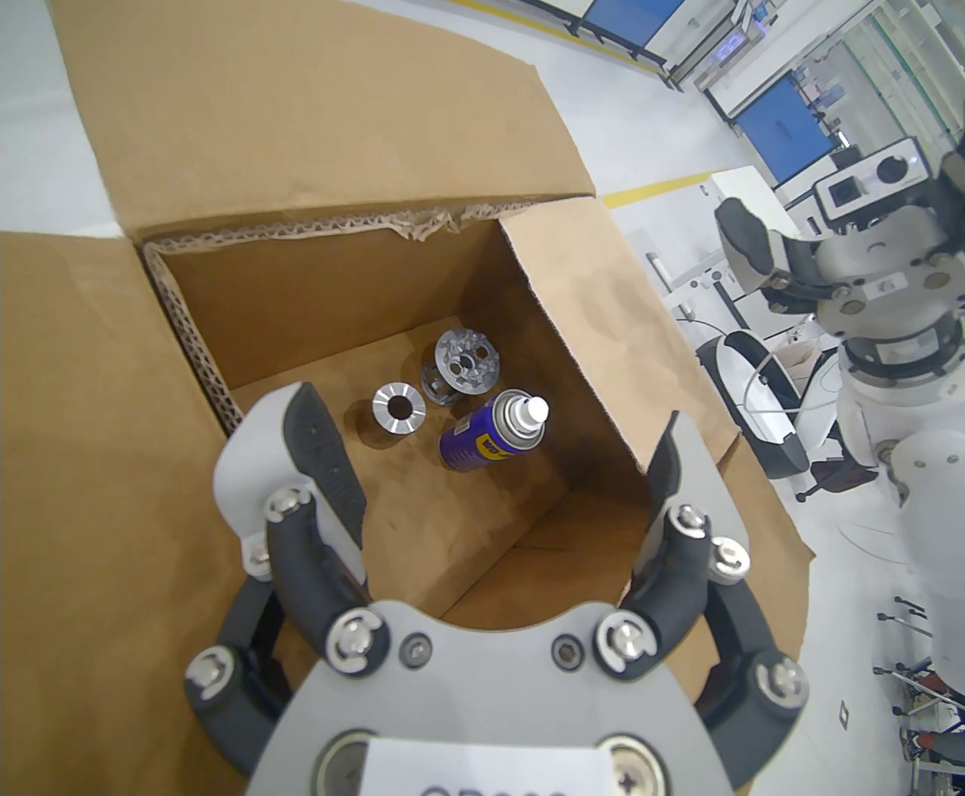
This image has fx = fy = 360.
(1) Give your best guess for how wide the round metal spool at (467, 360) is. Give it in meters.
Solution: 0.067 meters
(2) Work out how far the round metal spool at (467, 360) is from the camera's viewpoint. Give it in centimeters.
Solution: 30.3 centimeters
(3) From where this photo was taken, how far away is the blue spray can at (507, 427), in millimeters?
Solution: 238 millimeters
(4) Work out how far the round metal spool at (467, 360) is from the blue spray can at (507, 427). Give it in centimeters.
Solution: 8.8 centimeters
